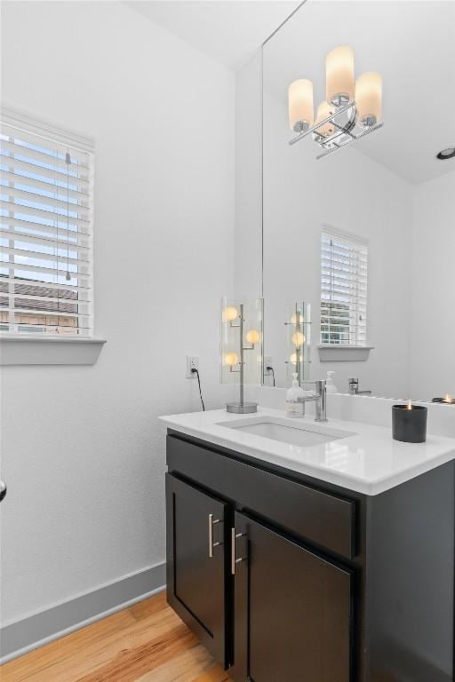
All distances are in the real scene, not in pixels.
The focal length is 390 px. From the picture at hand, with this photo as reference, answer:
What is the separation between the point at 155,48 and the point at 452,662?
2.64 metres

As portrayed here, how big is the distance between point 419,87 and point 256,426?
136 centimetres

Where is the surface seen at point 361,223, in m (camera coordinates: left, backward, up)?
(-0.51, -1.51, 0.45)

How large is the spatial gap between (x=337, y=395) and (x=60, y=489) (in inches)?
46.2

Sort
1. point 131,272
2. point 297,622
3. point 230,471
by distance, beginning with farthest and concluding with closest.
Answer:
point 131,272 → point 230,471 → point 297,622

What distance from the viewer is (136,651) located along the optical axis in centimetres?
149

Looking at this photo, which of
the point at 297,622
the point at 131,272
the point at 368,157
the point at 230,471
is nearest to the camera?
the point at 297,622

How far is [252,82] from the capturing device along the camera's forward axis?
206cm

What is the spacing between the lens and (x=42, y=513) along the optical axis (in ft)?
5.05

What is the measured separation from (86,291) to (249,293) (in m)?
0.83

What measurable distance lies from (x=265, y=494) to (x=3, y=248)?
1.26m

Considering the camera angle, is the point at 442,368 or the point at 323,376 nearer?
the point at 442,368

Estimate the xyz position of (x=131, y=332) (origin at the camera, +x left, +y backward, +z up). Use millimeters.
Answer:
(433, -1778, 38)

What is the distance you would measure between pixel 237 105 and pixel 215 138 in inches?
10.2

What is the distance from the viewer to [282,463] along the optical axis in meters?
1.07

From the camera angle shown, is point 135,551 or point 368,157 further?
point 135,551

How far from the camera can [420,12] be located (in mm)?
1318

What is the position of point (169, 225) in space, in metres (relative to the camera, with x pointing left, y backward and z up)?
(0.28, -1.91, 0.56)

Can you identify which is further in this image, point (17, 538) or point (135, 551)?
point (135, 551)

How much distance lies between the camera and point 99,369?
5.51 feet

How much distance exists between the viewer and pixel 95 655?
147 centimetres

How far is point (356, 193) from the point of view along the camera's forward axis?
60.1 inches

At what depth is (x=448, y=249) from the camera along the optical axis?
1.28 meters
